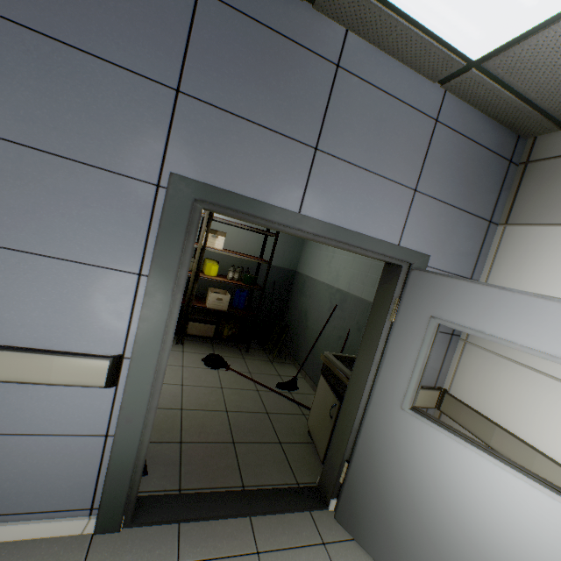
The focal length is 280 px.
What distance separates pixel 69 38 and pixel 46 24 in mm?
92

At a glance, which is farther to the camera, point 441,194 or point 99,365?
point 441,194

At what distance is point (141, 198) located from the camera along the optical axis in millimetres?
1479

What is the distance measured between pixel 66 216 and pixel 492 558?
9.45ft

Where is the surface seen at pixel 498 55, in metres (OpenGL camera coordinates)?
(1.21, 1.25, -1.56)

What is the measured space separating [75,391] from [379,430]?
6.45 ft

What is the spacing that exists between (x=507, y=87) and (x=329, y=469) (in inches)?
121

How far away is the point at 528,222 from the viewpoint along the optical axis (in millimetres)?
2121

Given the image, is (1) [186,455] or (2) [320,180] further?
(1) [186,455]

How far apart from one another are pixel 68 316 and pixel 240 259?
4072 millimetres

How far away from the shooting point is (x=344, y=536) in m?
2.10

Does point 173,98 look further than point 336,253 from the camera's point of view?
No

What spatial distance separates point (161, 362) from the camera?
1660 mm

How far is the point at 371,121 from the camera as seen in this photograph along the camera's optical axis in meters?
1.80

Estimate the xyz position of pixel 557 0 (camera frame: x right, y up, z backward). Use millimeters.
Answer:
(1203, 1214, -1216)

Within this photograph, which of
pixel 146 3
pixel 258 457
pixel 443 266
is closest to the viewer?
pixel 146 3

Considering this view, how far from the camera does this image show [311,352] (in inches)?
182

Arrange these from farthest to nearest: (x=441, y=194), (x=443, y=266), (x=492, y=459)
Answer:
(x=443, y=266) > (x=441, y=194) > (x=492, y=459)

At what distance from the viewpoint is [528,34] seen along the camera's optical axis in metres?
1.41

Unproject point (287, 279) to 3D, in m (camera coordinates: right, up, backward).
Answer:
(0.16, 0.03, -5.88)

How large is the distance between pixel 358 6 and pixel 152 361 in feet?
7.36

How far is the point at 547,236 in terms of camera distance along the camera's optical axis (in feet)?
6.53

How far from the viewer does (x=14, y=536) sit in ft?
5.16
